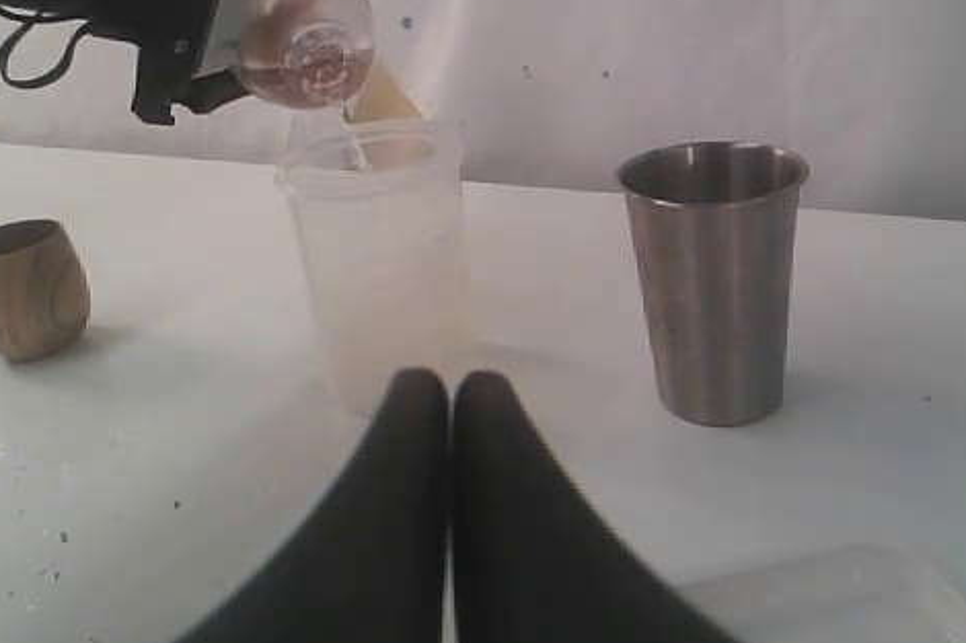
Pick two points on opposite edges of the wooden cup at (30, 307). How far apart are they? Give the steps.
Real size ≈ 9.6 cm
Edge pixels: (3, 226), (46, 355)
Size in the image = √((46 - 3)² + (355 - 226)²) = 136 px
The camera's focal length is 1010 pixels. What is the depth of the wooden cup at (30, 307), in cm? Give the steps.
Distance from the camera = focal length · real size / size in the image = 1010 · 9.6 / 136 = 71.3 cm
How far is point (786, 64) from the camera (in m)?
0.75
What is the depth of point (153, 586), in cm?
45.0
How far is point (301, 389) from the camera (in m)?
0.60
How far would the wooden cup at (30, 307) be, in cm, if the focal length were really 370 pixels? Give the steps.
Distance from the camera = focal length · real size / size in the image = 370 · 9.6 / 136 = 26.1 cm
